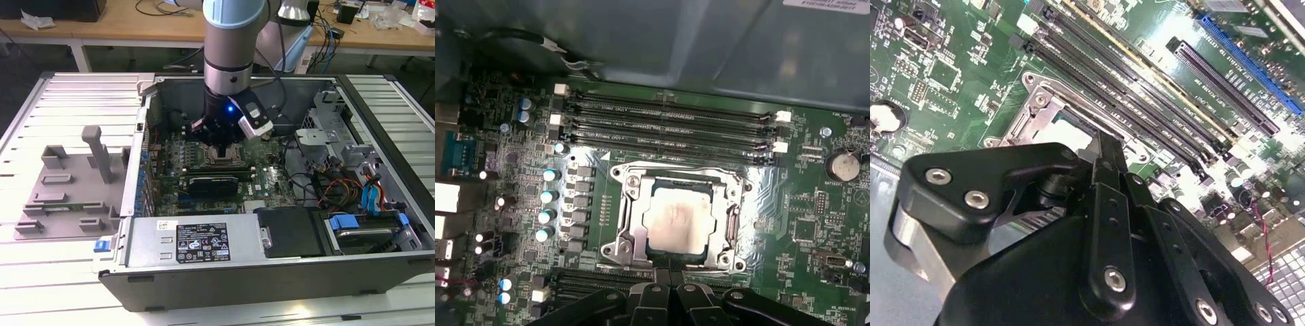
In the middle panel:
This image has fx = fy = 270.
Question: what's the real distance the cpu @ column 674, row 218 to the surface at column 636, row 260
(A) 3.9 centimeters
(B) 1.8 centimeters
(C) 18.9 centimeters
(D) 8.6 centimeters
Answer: A

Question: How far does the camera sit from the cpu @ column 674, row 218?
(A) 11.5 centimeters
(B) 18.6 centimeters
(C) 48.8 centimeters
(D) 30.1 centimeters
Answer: B

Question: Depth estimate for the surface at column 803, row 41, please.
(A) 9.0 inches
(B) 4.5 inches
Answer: B

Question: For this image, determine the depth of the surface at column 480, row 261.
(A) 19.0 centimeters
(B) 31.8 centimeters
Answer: A

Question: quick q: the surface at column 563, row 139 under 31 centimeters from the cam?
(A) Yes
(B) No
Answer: A

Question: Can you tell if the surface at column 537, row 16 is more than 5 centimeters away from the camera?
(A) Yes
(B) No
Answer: A

